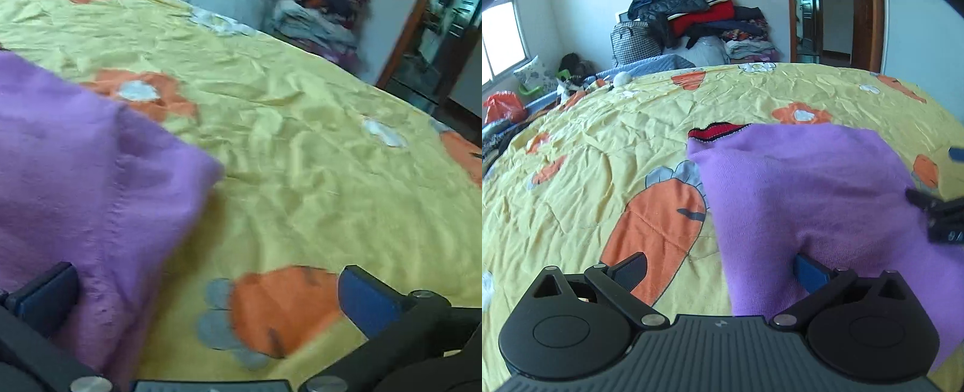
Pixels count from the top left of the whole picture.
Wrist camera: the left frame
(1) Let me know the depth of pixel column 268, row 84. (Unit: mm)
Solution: around 417 mm
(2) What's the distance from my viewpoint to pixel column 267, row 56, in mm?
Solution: around 498 mm
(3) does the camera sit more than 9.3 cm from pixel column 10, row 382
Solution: no
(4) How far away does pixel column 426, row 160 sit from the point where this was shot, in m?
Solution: around 0.411 m
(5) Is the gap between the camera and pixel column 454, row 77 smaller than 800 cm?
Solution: yes
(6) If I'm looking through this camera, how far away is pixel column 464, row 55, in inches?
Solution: around 130.2 in
